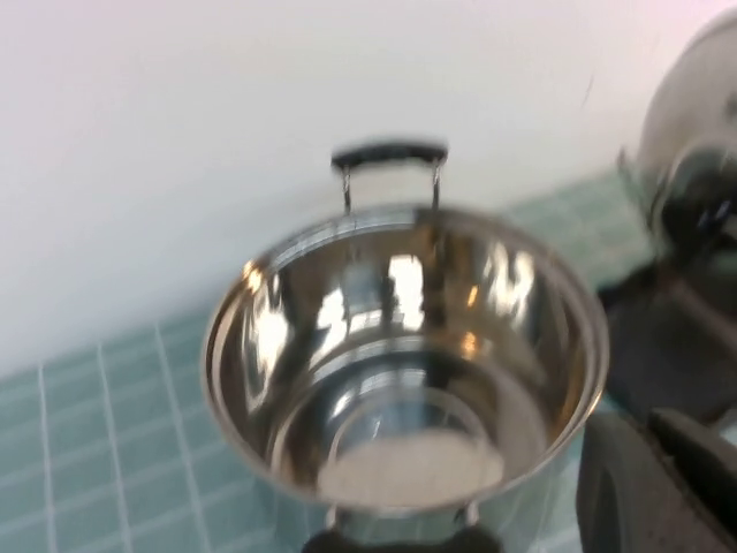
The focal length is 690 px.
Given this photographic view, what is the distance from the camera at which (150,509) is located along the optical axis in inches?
20.46

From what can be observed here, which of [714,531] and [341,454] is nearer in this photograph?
[714,531]

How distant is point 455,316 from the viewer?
54.1 cm

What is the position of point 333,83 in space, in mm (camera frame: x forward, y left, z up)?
(559, 25, 162)

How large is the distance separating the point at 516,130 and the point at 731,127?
22.2 cm

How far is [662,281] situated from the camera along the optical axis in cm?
61.2

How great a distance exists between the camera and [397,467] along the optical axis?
507 mm

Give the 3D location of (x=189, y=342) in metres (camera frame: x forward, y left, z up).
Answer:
(0.643, 0.161, -0.053)

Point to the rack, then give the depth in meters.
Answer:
(674,347), 0.572 meters

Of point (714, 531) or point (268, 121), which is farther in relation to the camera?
point (268, 121)

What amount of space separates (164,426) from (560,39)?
463 mm

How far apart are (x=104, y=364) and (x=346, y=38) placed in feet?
1.172

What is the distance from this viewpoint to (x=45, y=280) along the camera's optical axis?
596mm

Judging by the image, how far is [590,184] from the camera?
0.753 m

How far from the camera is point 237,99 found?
21.47 inches

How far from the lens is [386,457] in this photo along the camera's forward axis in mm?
514

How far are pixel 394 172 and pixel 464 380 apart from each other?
205 mm
